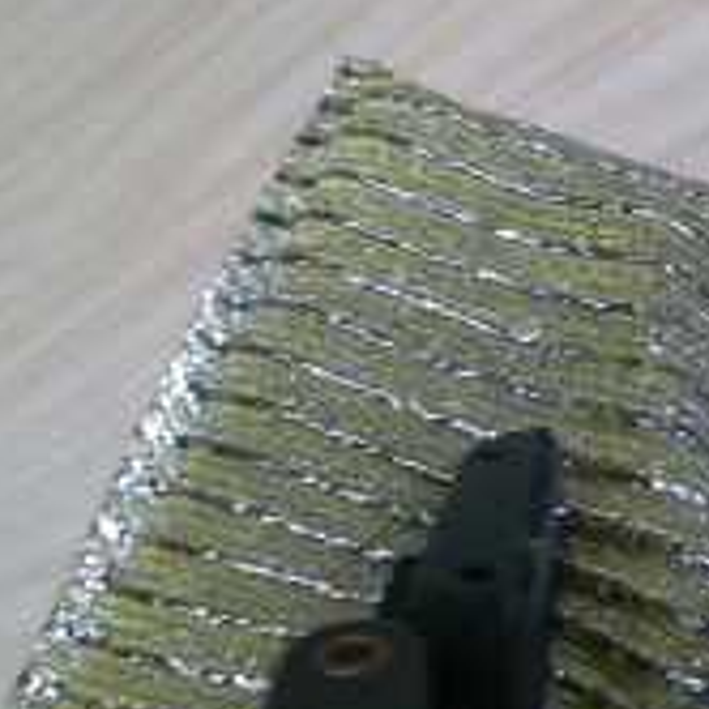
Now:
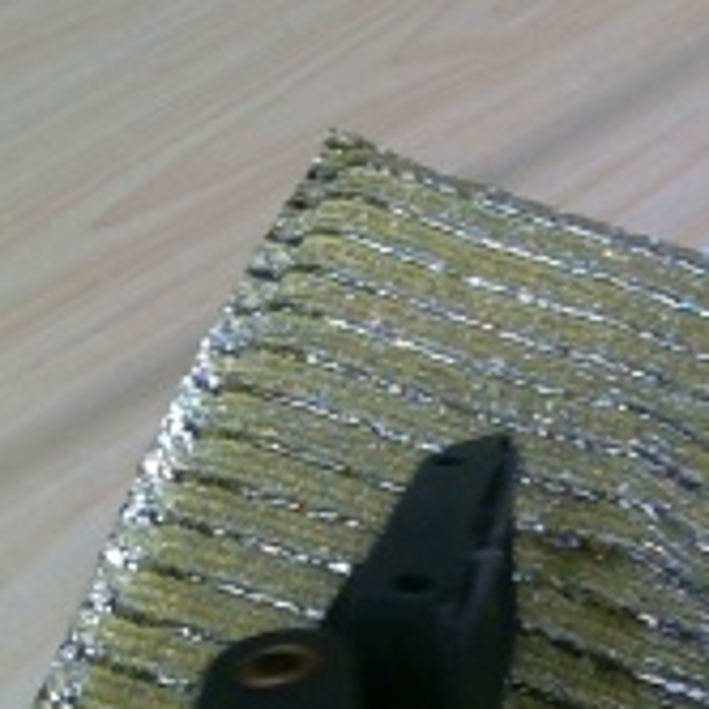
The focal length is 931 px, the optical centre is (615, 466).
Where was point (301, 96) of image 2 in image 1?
out of view
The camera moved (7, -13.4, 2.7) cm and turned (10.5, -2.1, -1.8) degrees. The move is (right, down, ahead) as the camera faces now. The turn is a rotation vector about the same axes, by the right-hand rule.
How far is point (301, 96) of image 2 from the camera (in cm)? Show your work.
Match in image 1: out of view, so can't triangulate
Estimated depth: about 20.0 cm
